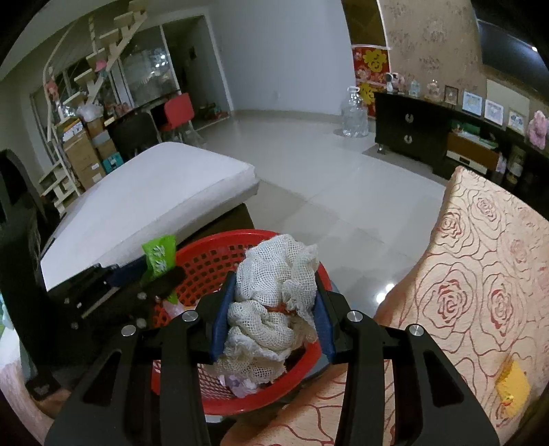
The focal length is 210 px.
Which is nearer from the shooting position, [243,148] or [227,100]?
[243,148]

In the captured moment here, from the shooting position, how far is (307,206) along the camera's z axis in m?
1.02

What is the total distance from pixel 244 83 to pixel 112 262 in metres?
3.10

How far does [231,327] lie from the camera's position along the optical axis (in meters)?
0.09

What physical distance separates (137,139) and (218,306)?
7.646 ft

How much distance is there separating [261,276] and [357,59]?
1935 millimetres

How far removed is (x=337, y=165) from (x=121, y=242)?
122.3cm

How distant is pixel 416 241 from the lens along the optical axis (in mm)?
718

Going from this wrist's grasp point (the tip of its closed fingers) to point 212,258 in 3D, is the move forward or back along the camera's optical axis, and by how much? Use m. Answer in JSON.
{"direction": "forward", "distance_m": 0.139}

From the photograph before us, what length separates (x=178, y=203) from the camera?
41.8 centimetres

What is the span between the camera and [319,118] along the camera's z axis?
200.6 cm

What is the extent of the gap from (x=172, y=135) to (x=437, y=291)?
2710mm

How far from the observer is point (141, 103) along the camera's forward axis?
2.31 metres

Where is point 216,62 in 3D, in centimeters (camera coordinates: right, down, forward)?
(-93.1, -269.0, 262.9)

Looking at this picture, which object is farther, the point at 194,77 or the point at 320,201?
the point at 194,77

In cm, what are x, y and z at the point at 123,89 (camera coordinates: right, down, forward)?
(-212.9, -195.0, 197.1)

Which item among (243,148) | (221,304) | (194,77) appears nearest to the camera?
(221,304)

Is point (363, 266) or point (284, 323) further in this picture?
point (363, 266)

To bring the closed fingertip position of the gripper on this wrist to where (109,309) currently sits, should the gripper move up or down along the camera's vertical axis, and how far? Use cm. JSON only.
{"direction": "down", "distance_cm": 2.1}

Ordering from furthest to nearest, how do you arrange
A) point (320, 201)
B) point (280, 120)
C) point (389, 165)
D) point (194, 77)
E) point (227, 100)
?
1. point (194, 77)
2. point (227, 100)
3. point (280, 120)
4. point (389, 165)
5. point (320, 201)

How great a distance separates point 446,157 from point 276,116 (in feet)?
6.95

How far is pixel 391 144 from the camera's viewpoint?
3.774 feet

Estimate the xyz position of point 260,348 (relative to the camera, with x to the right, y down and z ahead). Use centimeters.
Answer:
(-0.5, 5.5, 8.3)

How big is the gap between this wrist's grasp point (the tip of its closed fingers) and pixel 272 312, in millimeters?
37

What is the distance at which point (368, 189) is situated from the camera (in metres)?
1.01

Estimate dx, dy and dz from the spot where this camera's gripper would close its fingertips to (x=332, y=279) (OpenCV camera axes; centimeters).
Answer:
(20.5, 14.7, 56.7)

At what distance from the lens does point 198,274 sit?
265mm
